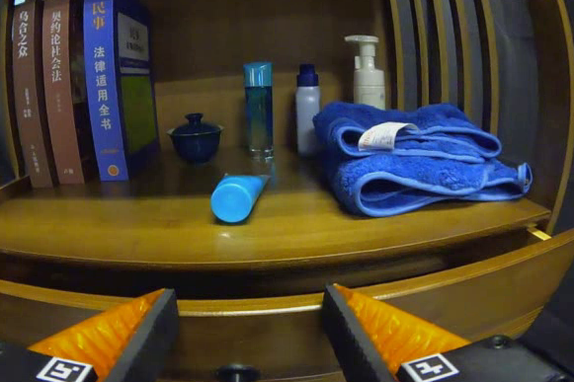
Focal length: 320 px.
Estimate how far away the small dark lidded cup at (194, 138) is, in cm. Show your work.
Real size: about 6.6 cm
Endpoints: (177, 126), (216, 154)
Apparent size = sqrt((216 - 177)^2 + (154 - 126)^2) = 48 px
Depth = focal length * real size / apparent size = 320 * 6.6 / 48 = 44.0 cm
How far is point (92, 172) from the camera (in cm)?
38.5
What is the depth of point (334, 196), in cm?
27.6
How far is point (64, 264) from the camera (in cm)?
17.6
